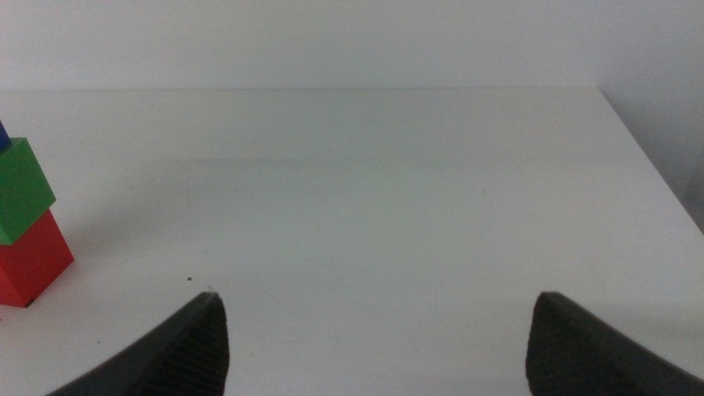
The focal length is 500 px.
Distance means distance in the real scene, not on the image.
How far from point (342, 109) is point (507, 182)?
228mm

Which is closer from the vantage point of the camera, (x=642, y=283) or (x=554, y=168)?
(x=642, y=283)

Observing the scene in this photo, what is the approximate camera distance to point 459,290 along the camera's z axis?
333 millimetres

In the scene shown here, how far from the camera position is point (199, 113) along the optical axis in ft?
1.958

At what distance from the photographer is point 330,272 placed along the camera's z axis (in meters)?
0.353

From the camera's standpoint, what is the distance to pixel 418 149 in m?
0.498

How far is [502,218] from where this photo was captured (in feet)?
1.302

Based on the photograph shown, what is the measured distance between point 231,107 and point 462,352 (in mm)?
429

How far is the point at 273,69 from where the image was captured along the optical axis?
0.628 m

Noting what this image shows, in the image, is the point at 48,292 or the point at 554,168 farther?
the point at 554,168

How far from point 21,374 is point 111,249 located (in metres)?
0.115

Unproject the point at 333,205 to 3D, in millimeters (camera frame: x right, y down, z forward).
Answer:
(-9, 4, 423)

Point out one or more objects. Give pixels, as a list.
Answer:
- blue cube (3, 136)

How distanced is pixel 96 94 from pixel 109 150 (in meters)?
0.182

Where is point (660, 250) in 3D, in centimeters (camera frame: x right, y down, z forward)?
(22.5, 3.5, 35.6)

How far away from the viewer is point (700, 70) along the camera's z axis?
57.9 cm

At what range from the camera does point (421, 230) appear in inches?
15.29

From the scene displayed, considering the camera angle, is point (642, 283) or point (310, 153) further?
point (310, 153)
